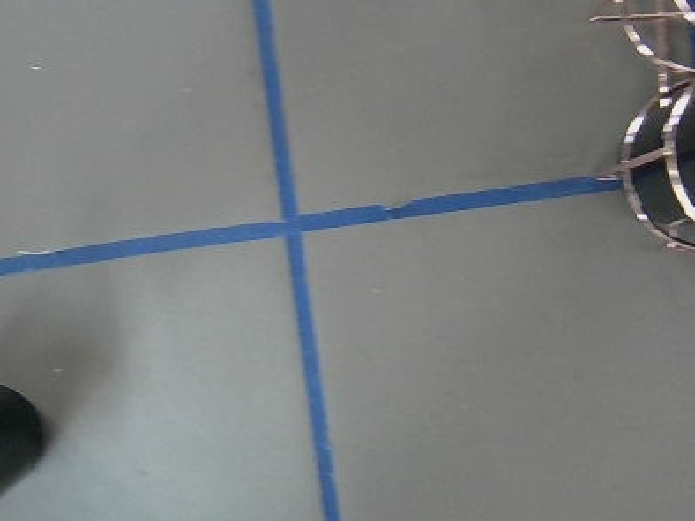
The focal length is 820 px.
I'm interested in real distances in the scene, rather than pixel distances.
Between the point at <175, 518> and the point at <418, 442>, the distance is 154 millimeters.
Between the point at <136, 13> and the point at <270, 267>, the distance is 169 millimeters.
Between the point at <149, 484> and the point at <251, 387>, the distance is 87 millimeters.
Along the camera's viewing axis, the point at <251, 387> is 482 millimeters out.
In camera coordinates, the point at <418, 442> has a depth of 481 millimeters.
